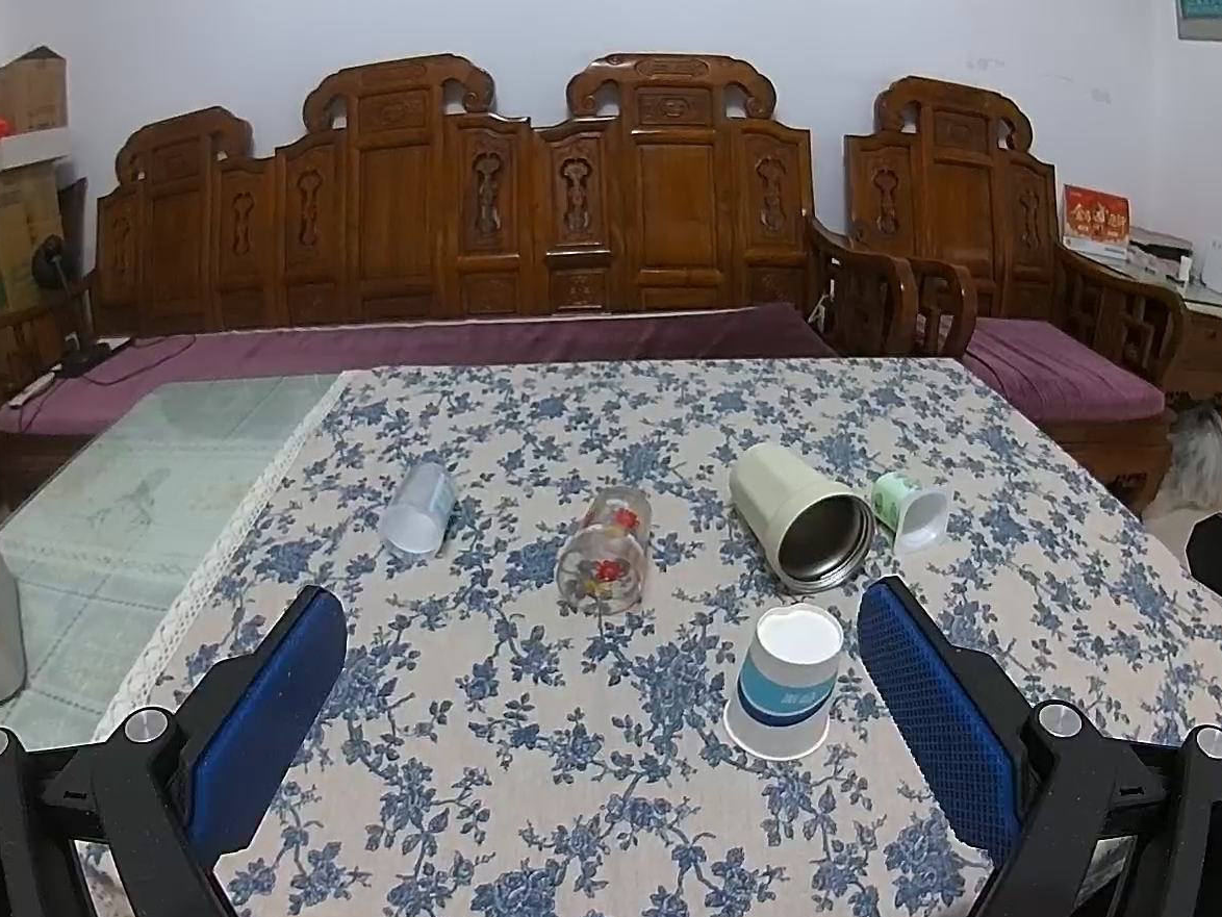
Want the steel-lined cup at (815,557) farther from the image centre? Push it from which side, left or right?
1) right 2) left
Answer: 2
If someone accidentally deleted half the image and the steel-lined cup at (815,557) vanished, which half went, right or left?
1) left 2) right
Answer: 2
Suppose the paper cup at (787,680) were placed in the steel-lined cup at (815,557)'s spot. Would it appear smaller in the camera image than it does now?
1) no 2) yes
Answer: 2
